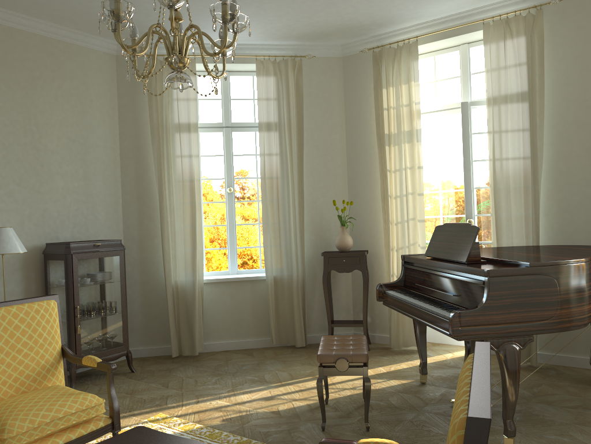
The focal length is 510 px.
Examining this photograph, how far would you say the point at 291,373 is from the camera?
16.6 feet

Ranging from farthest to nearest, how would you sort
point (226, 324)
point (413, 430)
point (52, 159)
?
point (226, 324), point (52, 159), point (413, 430)

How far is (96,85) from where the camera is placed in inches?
224

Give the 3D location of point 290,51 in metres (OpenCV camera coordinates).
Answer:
(-0.07, -2.05, 6.16)

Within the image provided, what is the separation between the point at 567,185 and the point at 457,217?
4.10 ft

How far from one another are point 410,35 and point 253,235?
9.79ft

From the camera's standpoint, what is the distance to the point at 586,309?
3337 millimetres

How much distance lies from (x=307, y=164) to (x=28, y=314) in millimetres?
3797

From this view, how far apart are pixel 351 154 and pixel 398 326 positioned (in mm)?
2114

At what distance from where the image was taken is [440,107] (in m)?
5.91

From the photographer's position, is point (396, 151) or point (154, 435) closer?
point (154, 435)

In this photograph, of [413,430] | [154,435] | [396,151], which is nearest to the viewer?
[154,435]

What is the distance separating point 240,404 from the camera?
4255 mm

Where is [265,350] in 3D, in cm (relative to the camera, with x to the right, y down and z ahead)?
(-35, 150, 599)

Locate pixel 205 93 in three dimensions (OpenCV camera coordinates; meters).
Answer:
(-1.12, -1.59, 6.36)

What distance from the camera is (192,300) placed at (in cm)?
575

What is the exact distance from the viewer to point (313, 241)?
6.25 meters

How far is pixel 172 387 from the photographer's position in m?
4.78

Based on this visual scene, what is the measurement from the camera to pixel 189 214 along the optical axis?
581 centimetres

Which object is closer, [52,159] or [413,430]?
[413,430]

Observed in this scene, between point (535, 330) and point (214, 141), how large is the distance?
14.4 ft

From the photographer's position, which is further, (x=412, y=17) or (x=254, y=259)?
(x=254, y=259)

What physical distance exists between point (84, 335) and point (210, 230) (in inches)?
79.5
